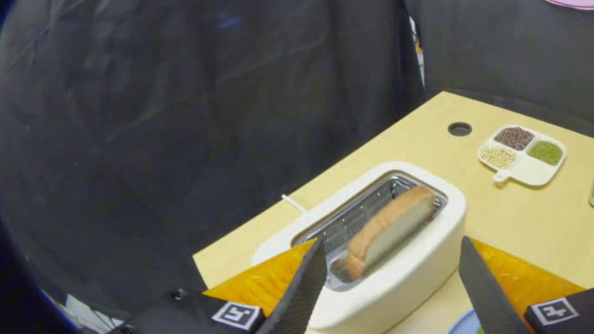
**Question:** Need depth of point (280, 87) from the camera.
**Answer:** Around 67.1 cm

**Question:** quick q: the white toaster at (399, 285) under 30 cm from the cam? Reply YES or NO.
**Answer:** YES

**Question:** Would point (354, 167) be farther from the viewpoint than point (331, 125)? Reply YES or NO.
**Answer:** NO

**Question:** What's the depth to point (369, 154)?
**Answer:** Around 56.5 cm

